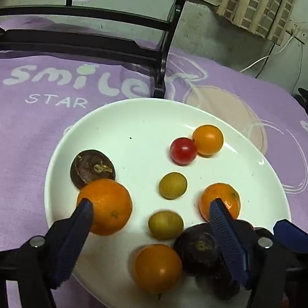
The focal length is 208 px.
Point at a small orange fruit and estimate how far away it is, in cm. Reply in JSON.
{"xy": [207, 139], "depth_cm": 23.8}
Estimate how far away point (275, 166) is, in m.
0.28
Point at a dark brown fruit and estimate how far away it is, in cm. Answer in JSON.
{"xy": [92, 168], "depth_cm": 17.4}
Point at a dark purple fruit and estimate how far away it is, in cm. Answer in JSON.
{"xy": [197, 253], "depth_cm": 14.6}
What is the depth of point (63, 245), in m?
0.07
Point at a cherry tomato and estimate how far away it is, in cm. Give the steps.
Position in the image: (183, 151)
Edge pixels: (183, 137), (183, 165)
Apparent size = 165 − 137 = 28 px
Real size ≈ 3.1 cm
Distance from the camera = focal length × real size / apparent size = 208 × 3.1 / 28 = 23.0 cm
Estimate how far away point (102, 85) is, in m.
0.30
